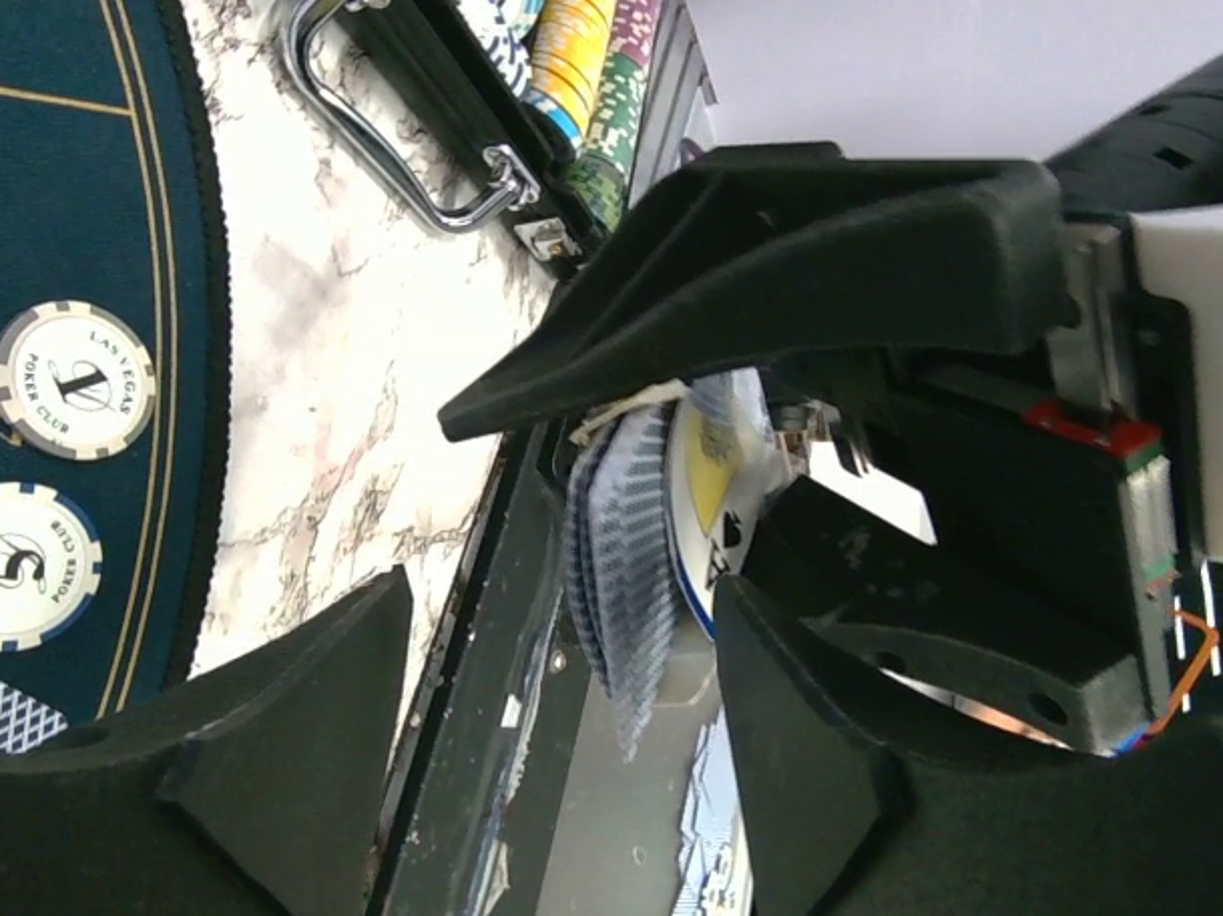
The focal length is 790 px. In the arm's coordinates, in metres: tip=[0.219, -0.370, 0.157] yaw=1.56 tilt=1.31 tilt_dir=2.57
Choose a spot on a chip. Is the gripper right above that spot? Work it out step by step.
Chip: pixel (23, 547)
Where the gripper would land: (559, 591)
Error right in the image ≈ -0.026 m
Error up in the image ≈ 0.009 m
Image right, in the arm's axes = (cos(yaw), sin(yaw)) = (cos(1.56), sin(1.56)) = (0.011, 1.000)
Image up, in the arm's axes = (-sin(yaw), cos(yaw)) = (-1.000, 0.011)
Move = error right · image right + error up · image up = -0.026 · (0.011, 1.000) + 0.009 · (-1.000, 0.011) = (-0.009, -0.026) m
Target = tip + move = (0.219, -0.370) + (-0.009, -0.026) = (0.210, -0.396) m
Length of the move = √((-0.009)² + (-0.026)²) = 0.028 m
Lined up (within 0.02 m)? 0.028 ≥ 0.02, so no
